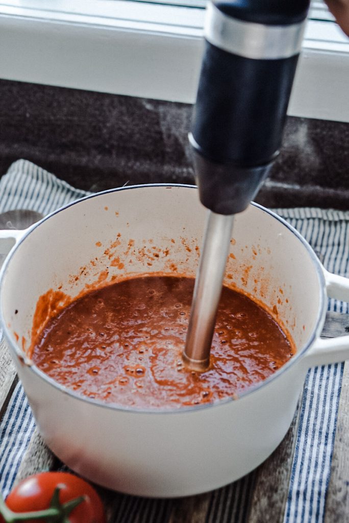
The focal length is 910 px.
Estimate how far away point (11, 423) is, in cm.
90.2
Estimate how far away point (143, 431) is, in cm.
72.3
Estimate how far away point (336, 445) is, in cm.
88.1
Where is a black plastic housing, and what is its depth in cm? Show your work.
Position in the image: (241, 108)
Endpoints: (229, 163), (251, 58)
Size in the image = sqrt((251 - 229)^2 + (163 - 58)^2) = 107 px
Actual size ≈ 7.5 cm
Depth = focal length * actual size / size in the image = 910 * 7.5 / 107 = 63.8 cm
